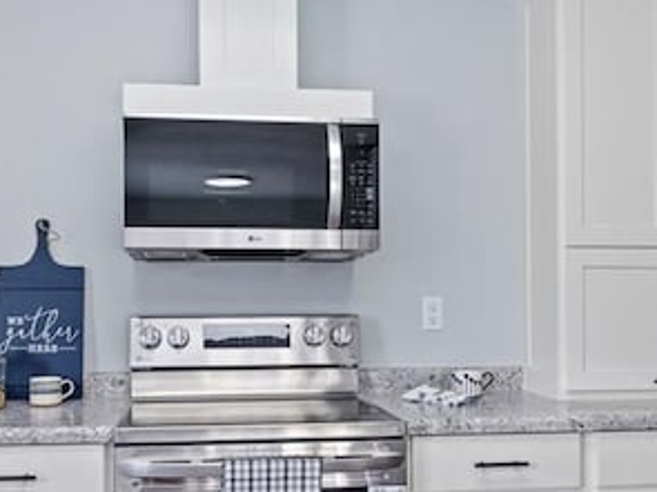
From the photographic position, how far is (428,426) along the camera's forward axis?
6.98 ft

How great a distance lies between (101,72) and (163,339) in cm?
86

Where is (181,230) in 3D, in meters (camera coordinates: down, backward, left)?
(-0.04, -2.27, 0.40)

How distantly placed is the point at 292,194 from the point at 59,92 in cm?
86

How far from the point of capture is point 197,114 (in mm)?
2317

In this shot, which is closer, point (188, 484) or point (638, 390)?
point (188, 484)

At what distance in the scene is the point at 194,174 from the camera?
2.28m

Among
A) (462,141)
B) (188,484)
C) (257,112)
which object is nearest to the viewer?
(188,484)

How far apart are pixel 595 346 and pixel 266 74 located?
1.27 metres

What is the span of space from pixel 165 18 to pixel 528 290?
4.81ft

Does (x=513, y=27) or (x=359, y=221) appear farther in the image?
(x=513, y=27)

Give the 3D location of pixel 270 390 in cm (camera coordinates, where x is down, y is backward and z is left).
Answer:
(44, -257, 18)

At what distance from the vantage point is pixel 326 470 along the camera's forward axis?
205 cm

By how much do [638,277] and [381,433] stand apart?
3.33 feet

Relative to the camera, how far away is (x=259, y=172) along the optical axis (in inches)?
90.9

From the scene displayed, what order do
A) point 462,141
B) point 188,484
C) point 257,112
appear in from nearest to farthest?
point 188,484 → point 257,112 → point 462,141

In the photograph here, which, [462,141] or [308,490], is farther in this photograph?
[462,141]

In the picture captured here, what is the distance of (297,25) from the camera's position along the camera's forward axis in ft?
8.51

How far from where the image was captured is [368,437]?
6.81 ft

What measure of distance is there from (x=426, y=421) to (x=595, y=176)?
95 centimetres

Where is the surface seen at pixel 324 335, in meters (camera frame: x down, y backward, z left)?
(0.28, -2.60, 0.02)

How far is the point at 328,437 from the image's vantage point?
2058 millimetres

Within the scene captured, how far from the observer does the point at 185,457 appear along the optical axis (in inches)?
78.7
